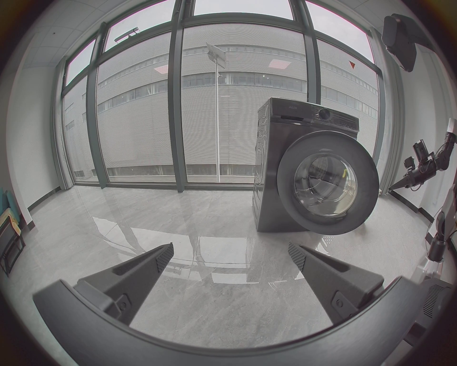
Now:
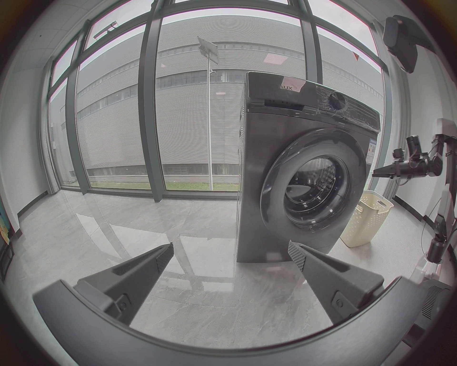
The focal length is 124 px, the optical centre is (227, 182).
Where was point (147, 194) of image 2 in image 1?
[170, 186]
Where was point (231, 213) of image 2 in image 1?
[248, 200]
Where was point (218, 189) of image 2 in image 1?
[236, 181]
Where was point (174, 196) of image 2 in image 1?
[195, 188]
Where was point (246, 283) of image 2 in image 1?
[265, 246]
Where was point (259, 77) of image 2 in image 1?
[277, 100]
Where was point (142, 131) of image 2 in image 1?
[171, 130]
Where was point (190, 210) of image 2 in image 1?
[211, 198]
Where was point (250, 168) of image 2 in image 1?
[271, 155]
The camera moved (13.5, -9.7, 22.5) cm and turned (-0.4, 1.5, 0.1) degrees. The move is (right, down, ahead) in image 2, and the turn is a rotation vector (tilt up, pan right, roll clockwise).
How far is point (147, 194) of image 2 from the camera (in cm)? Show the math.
In image 1: (170, 186)
Lens distortion: too large to triangulate
Depth ≈ 124.4 cm
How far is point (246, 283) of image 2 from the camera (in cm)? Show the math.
In image 1: (265, 246)
Lens distortion: too large to triangulate
Depth ≈ 50.9 cm
